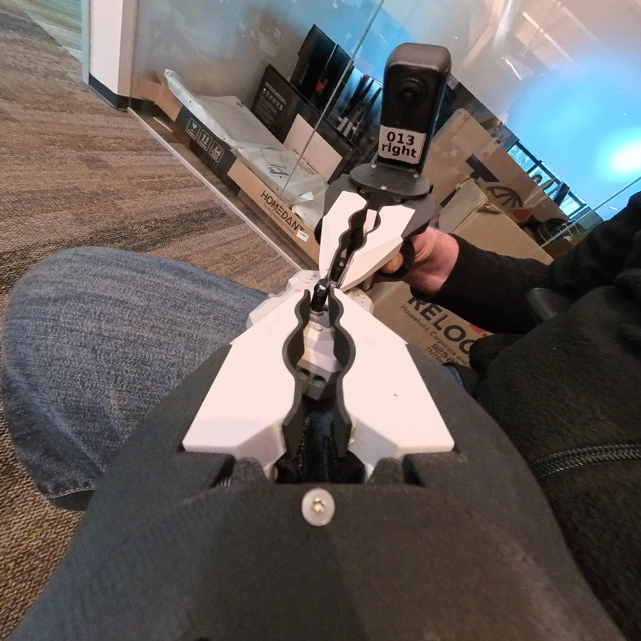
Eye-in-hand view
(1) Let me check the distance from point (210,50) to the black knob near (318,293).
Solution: ~205.0 cm
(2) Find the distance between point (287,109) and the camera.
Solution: ~182.2 cm
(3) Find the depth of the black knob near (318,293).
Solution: ~14.2 cm
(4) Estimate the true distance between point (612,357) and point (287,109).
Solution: ~224.7 cm
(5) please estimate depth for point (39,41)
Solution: ~133.1 cm
